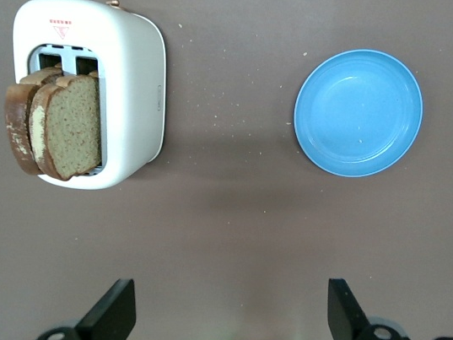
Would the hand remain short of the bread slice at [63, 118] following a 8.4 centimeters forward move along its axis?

yes

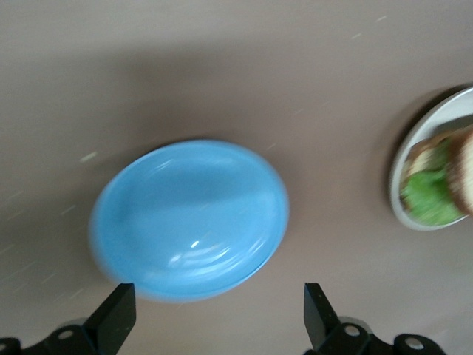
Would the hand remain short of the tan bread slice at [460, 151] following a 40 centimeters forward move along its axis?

no

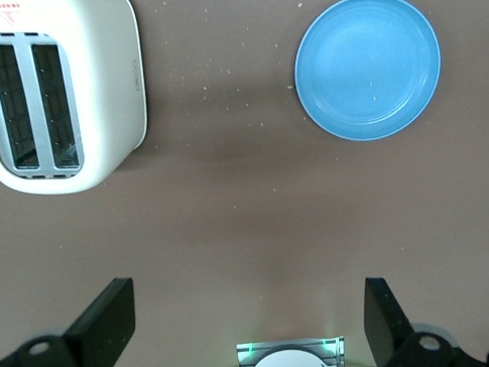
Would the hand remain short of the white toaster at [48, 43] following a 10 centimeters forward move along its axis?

yes

